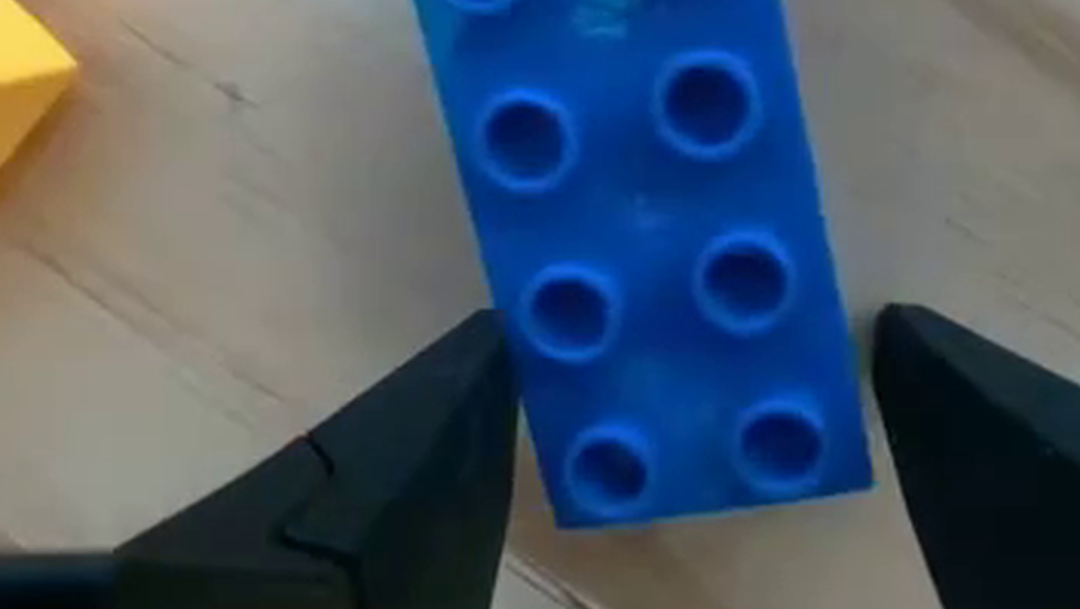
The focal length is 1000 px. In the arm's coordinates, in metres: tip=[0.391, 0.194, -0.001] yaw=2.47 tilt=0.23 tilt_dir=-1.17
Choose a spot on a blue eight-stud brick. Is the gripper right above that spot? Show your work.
Blue eight-stud brick: pixel (634, 157)
Where the gripper would land: (715, 345)
Error right in the image ≈ -0.006 m
Error up in the image ≈ 0.025 m
Image right, in the arm's axes = (cos(yaw), sin(yaw)) = (cos(2.47), sin(2.47)) = (-0.783, 0.622)
Image up, in the arm's axes = (-sin(yaw), cos(yaw)) = (-0.622, -0.783)
Move = error right × image right + error up × image up = -0.006 × (-0.783, 0.622) + 0.025 × (-0.622, -0.783) = (-0.011, -0.023) m
New position = tip + move = (0.391, 0.194) + (-0.011, -0.023) = (0.380, 0.171) m
Length of the move = √((-0.011)² + (-0.023)²) = 0.025 m
Lined up (within 0.02 m)? 0.025 ≥ 0.02, so no
